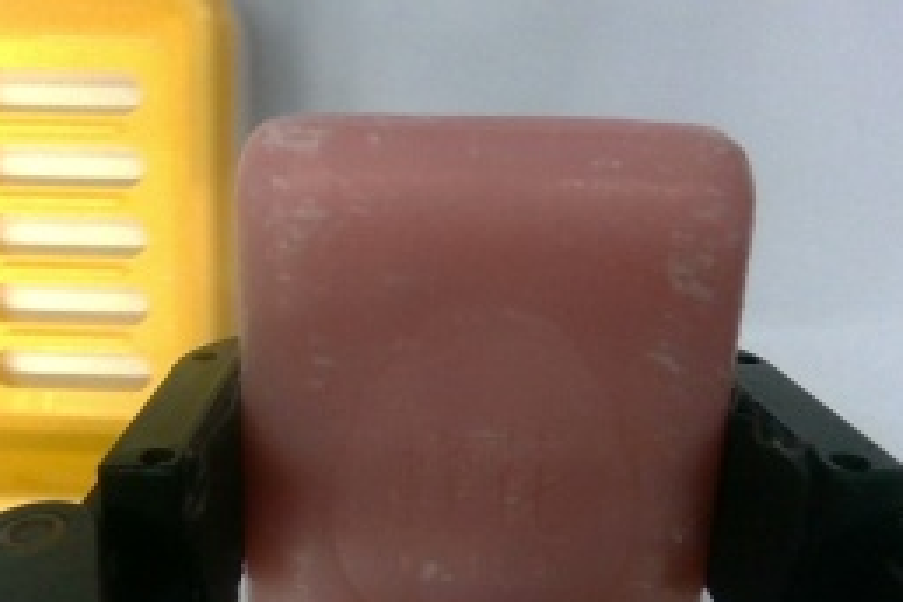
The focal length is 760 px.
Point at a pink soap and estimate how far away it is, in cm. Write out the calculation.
Location: (495, 260)
Opposite edges: (246, 444), (718, 452)
Size in the image = sqrt((718 - 246)^2 + (452 - 444)^2) = 472 px
True size ≈ 5.2 cm
Distance = focal length * true size / size in the image = 760 * 5.2 / 472 = 8.4 cm
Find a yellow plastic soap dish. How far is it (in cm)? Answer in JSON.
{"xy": [8, 68], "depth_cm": 18.0}
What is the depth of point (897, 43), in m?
0.19
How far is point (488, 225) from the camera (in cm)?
7.6
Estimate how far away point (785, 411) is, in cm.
8.2
